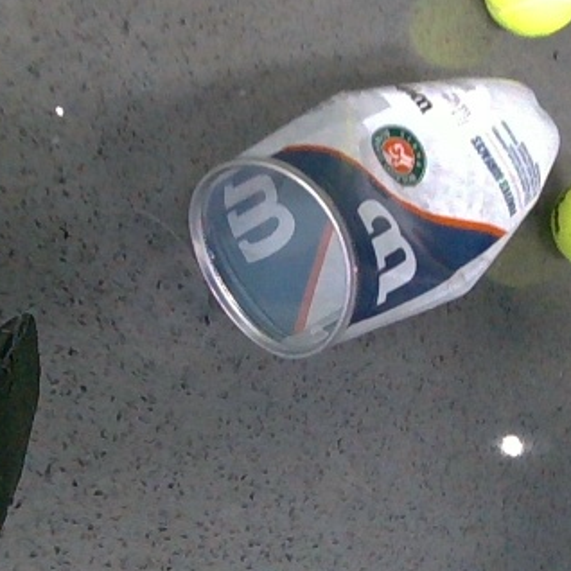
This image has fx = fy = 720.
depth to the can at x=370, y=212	25.0 centimeters
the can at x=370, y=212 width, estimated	8.6 centimeters
